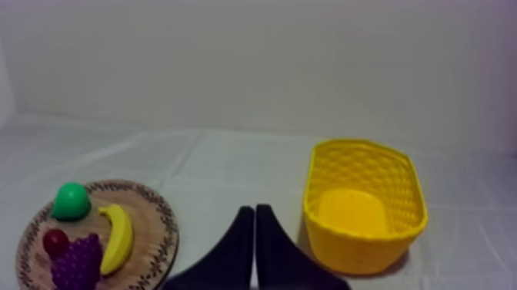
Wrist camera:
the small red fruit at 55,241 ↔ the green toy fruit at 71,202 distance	3.5 inches
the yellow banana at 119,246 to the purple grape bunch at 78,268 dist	3.0 inches
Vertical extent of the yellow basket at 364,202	4.3 inches
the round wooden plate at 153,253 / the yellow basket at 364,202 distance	14.9 inches
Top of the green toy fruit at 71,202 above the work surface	2.2 inches
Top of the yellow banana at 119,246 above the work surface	1.5 inches
